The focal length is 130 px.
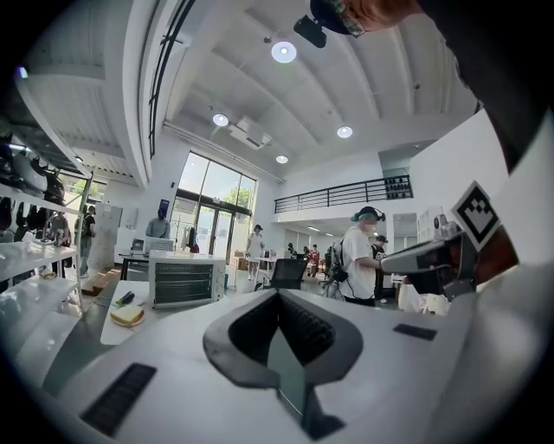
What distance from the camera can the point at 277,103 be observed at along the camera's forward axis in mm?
3716

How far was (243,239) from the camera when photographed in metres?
6.101

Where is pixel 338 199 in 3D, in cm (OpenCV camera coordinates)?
(248.5, -100.0, 488.5)

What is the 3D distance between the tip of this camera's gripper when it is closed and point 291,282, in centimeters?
188.9

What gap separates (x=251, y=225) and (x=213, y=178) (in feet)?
9.198

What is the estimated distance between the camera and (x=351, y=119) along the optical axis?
3878 mm

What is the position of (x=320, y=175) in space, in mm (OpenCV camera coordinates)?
(2049, -2225, 5605)

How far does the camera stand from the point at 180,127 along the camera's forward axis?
351.1cm

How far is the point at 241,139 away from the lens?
470.4 cm

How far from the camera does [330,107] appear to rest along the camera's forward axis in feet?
11.812

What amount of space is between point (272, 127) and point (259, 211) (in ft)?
12.903

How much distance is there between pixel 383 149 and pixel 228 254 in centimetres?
787.0

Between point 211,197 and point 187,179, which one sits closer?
point 187,179

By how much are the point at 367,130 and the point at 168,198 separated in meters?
8.302

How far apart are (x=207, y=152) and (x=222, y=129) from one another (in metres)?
1.163

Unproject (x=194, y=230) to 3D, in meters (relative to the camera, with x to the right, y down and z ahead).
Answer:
(-2.915, 0.226, 4.186)

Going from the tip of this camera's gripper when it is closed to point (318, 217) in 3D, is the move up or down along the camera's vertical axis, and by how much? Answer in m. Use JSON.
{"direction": "up", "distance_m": 0.332}

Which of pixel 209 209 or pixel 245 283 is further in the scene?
pixel 209 209

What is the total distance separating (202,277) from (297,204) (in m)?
5.890

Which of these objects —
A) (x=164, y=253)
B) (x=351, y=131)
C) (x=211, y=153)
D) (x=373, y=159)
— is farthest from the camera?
(x=211, y=153)

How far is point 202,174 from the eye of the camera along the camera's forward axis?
4886mm

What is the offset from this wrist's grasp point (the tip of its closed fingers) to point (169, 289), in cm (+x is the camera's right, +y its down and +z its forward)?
(-57.4, 29.3, 42.0)

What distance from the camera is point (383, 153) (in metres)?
3.944

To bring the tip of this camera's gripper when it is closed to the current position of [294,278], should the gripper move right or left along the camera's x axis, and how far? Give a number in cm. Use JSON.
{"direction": "right", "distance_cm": 26.6}

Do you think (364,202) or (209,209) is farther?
(209,209)

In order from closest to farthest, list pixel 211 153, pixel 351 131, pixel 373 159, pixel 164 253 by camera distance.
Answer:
1. pixel 164 253
2. pixel 351 131
3. pixel 373 159
4. pixel 211 153

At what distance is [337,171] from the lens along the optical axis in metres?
5.081
